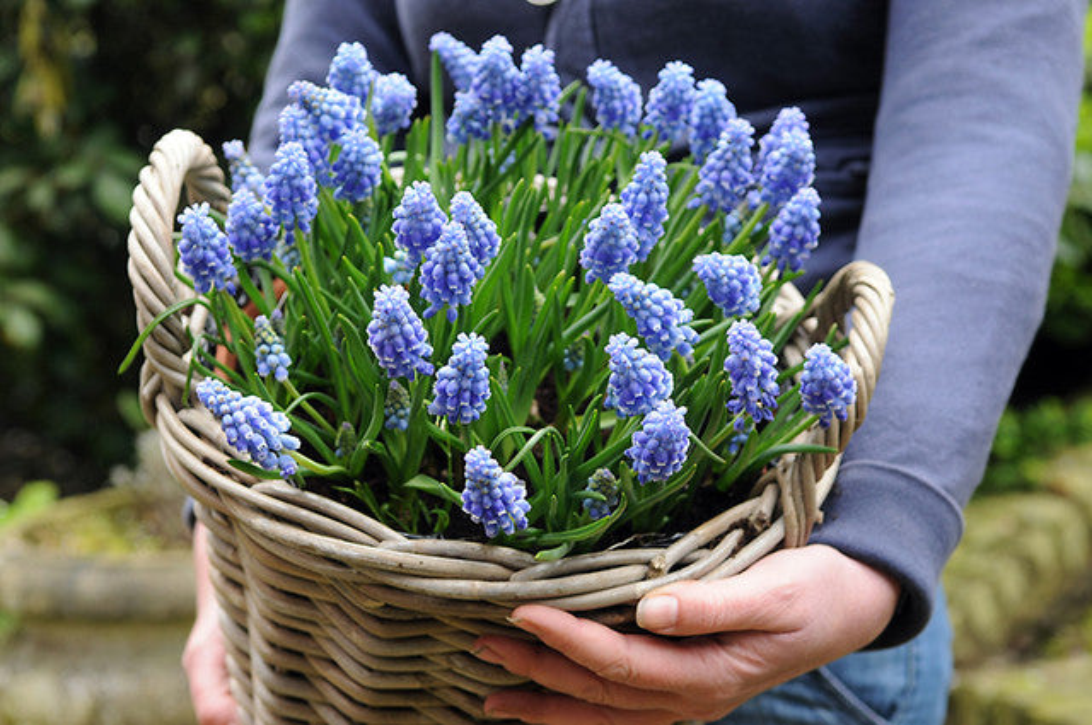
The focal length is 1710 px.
The basket handle seen at (159, 256) and pixel (910, 384) sit about 32.9 cm from each other.
In this photo, of the sweater cuff and pixel (831, 113), the more distant one is pixel (831, 113).
Of pixel (961, 214) and pixel (830, 393), the lower depth value goes to pixel (830, 393).
